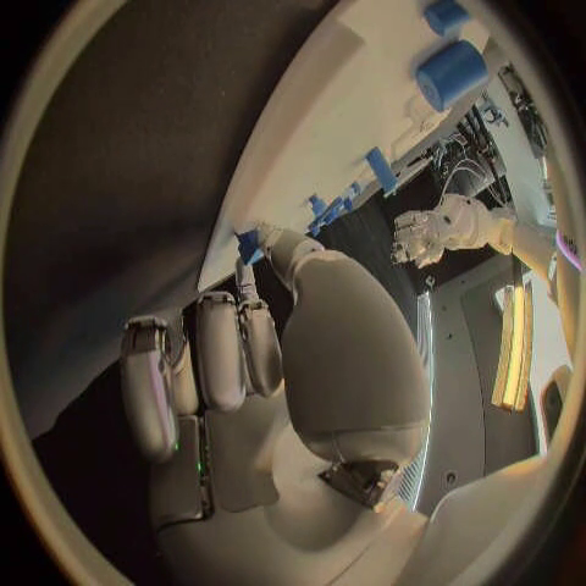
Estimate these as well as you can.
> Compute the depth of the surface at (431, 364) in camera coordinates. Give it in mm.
About 1429 millimeters.
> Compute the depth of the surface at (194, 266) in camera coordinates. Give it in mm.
About 138 millimeters.
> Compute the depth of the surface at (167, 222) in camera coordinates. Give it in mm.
About 75 millimeters.
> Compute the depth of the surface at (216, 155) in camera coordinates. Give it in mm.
About 64 millimeters.
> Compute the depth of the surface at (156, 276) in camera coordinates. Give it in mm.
About 104 millimeters.
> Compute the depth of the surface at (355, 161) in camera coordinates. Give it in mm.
About 129 millimeters.
